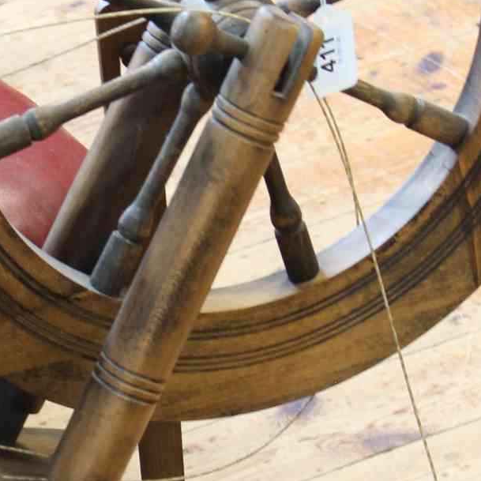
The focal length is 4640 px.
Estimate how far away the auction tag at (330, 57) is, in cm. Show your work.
Edges: (326, 4), (329, 97)
True size ≈ 4.8 cm
Apparent size = √((329 - 326)² + (97 - 4)²) = 93 px
Depth = focal length × true size / apparent size = 4640 × 4.8 / 93 = 239.5 cm
